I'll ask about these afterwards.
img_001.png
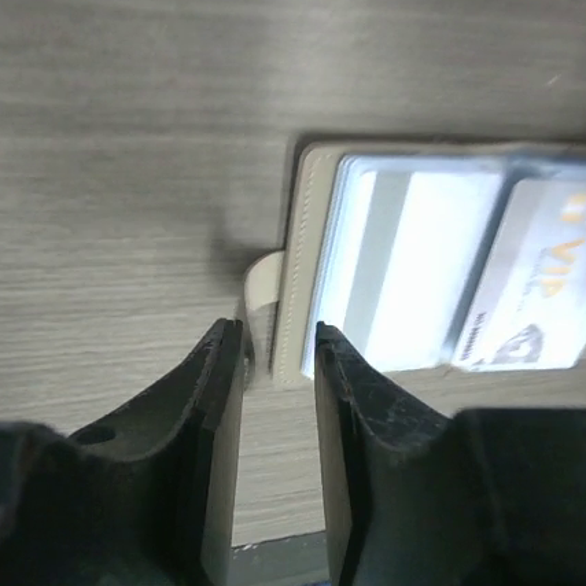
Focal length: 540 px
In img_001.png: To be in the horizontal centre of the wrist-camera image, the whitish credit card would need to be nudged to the left.
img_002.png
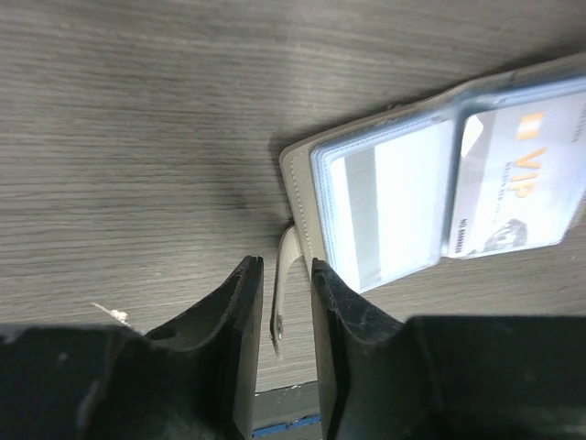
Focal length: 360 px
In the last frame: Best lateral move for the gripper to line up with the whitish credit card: right.
